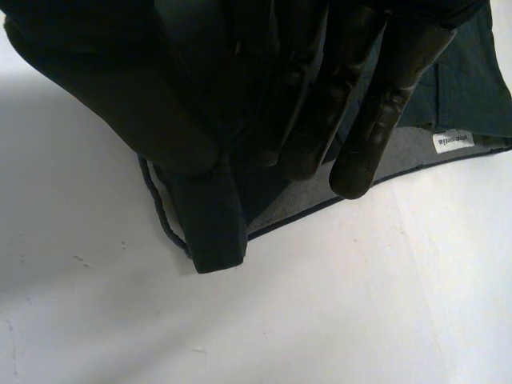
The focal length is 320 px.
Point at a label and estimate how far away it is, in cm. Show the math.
Location: (454, 142)
Opposite edges: (450, 129), (455, 150)
Apparent size = √((455 - 450)² + (150 - 129)²) = 22 px
Real size ≈ 1.9 cm
Distance from the camera = focal length × real size / apparent size = 320 × 1.9 / 22 = 27.6 cm
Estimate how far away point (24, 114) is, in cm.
12.0
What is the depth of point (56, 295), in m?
0.116
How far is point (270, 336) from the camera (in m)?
0.158
